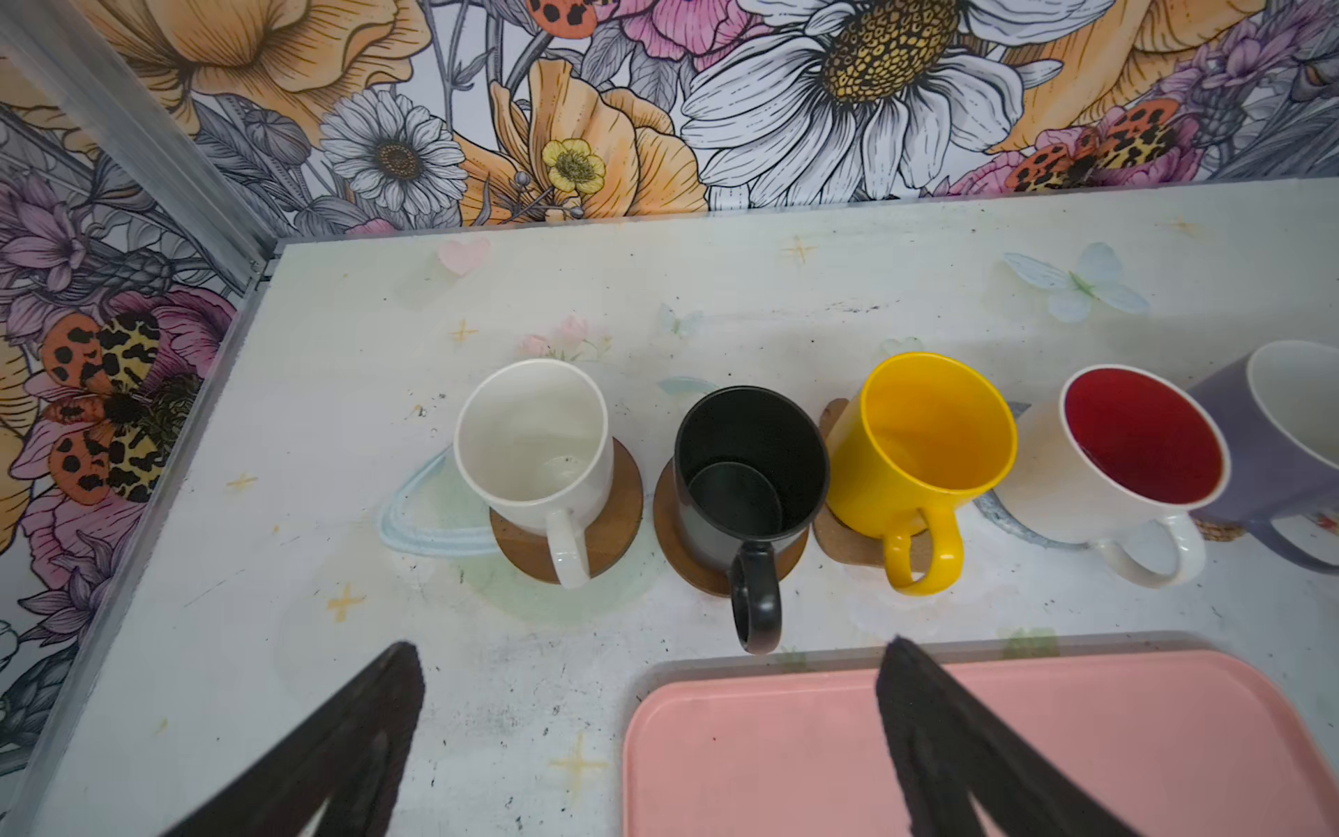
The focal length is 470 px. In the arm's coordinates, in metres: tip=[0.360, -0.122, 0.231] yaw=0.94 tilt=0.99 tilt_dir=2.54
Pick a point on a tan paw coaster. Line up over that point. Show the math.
Tan paw coaster: at (843, 533)
Spot straight below the gripper: (670, 684)
Gap right in the image ≈ 0.120 m
Gap up in the image ≈ 0.084 m
Image right, in the arm's axes = (cos(yaw), sin(yaw)) = (cos(0.94), sin(0.94)) = (0.590, 0.808)
Image up, in the arm's axes = (-sin(yaw), cos(yaw)) = (-0.808, 0.590)
Move = gap right * image right + gap up * image up = 0.120 * (0.590, 0.808) + 0.084 * (-0.808, 0.590) = (0.003, 0.147) m
New position = tip + move = (0.360, -0.122) + (0.003, 0.147) = (0.363, 0.025) m
Distance to move = sqrt(0.003^2 + 0.147^2) = 0.147 m
Lined up before moving (within 0.02 m)? 0.147 >= 0.02, so no
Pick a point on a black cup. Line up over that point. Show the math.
Black cup: at (751, 464)
Spot straight below the gripper: (670, 684)
Gap right in the image ≈ 0.060 m
Gap up in the image ≈ 0.125 m
Image right, in the arm's axes = (cos(yaw), sin(yaw)) = (cos(0.94), sin(0.94)) = (0.590, 0.808)
Image up, in the arm's axes = (-sin(yaw), cos(yaw)) = (-0.808, 0.590)
Move = gap right * image right + gap up * image up = 0.060 * (0.590, 0.808) + 0.125 * (-0.808, 0.590) = (-0.066, 0.122) m
New position = tip + move = (0.360, -0.122) + (-0.066, 0.122) = (0.294, 0.000) m
Distance to move = sqrt((-0.066)^2 + 0.122^2) = 0.139 m
Lined up before moving (within 0.02 m)? 0.139 >= 0.02, so no
